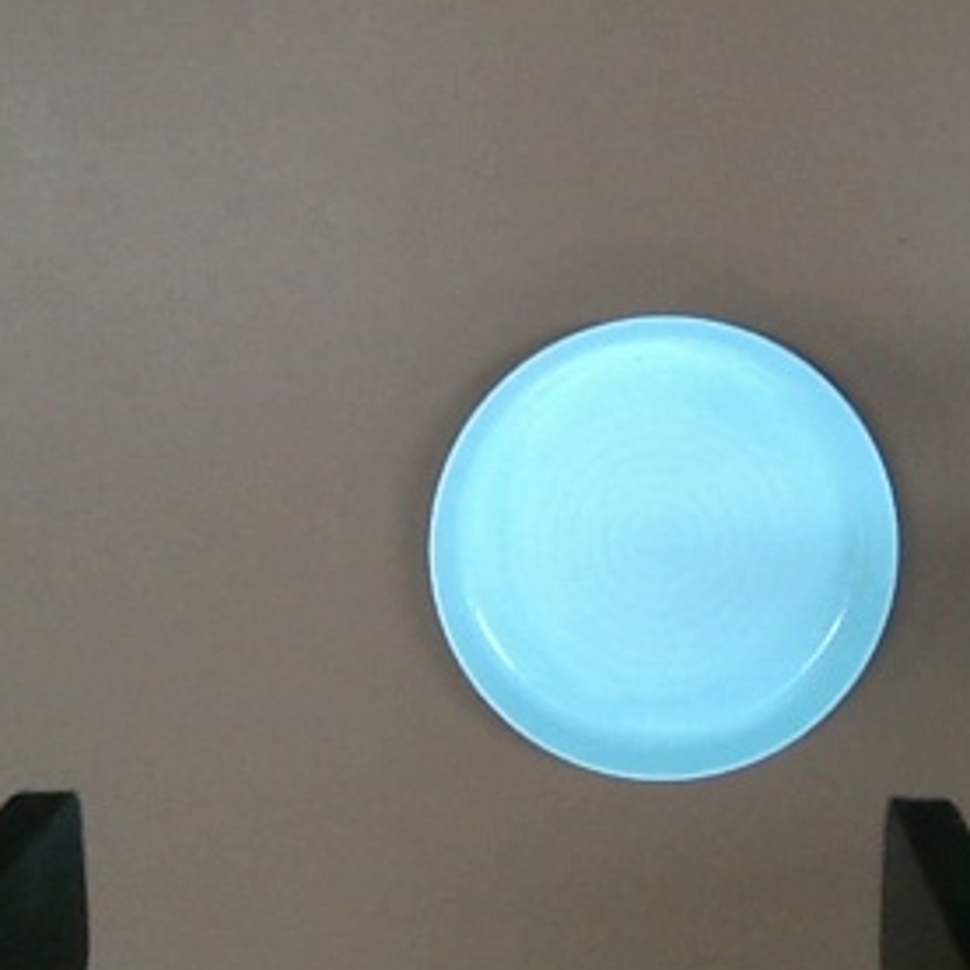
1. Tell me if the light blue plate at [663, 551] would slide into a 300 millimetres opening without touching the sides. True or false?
true
